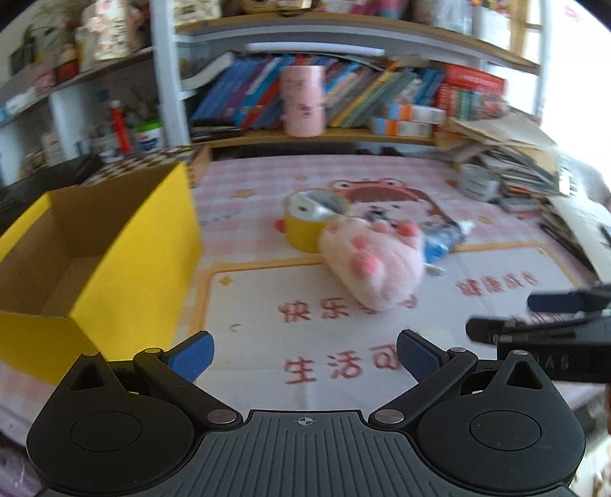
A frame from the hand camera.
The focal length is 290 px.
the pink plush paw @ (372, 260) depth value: 22.2 cm
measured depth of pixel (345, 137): 59.9 cm
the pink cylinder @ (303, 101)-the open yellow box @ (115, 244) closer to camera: The open yellow box
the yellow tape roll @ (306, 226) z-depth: 31.6 cm
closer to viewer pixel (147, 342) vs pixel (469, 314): Pixel (147, 342)
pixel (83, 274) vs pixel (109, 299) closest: Pixel (109, 299)
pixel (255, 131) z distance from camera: 62.5 cm
